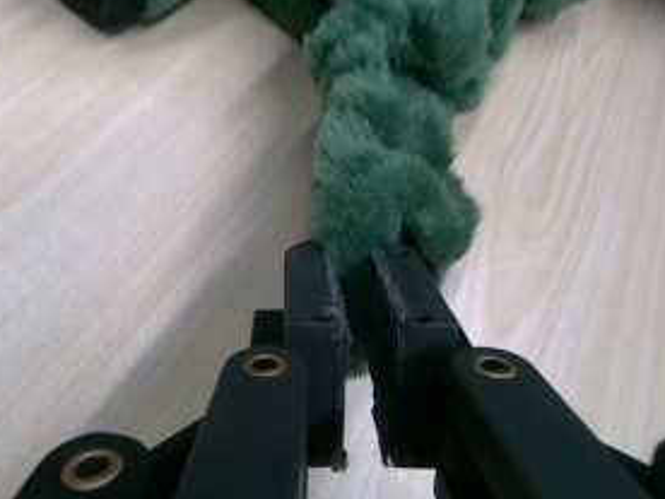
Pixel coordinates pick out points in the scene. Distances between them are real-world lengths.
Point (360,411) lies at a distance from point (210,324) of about 3.9 cm.
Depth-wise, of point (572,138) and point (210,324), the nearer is point (210,324).
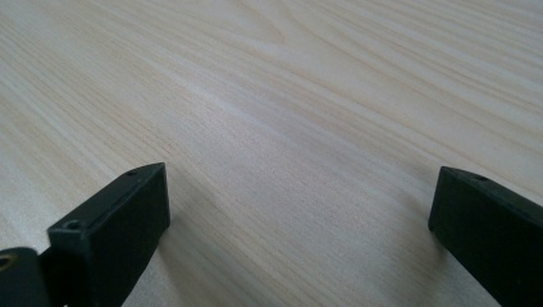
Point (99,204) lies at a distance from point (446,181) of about 8.9 cm.
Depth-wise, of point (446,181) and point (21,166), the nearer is point (446,181).
